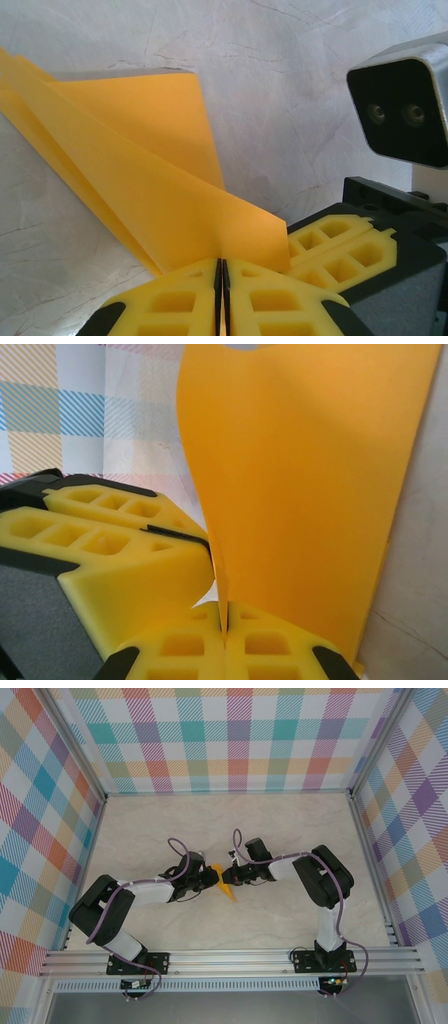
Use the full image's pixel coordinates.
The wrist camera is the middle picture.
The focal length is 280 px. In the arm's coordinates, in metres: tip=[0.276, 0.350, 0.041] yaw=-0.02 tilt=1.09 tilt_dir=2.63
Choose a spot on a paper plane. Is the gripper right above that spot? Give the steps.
Paper plane: at (308, 484)
Going straight down, the gripper lands at: (224, 616)
Offset right in the image ≈ 0.012 m
Offset up in the image ≈ 0.044 m
Image right, in the arm's axes = (cos(yaw), sin(yaw)) = (cos(-0.02), sin(-0.02)) = (1.000, -0.020)
Image up, in the arm's axes = (-sin(yaw), cos(yaw)) = (0.020, 1.000)
Move = offset right × image right + offset up × image up = 0.012 × (1.000, -0.020) + 0.044 × (0.020, 1.000) = (0.013, 0.044) m
Goal = tip + move = (0.276, 0.350) + (0.013, 0.044) = (0.289, 0.394) m
Length of the move = √(0.013² + 0.044²) = 0.046 m
Lined up (within 0.02 m)? 0.046 ≥ 0.02, so no
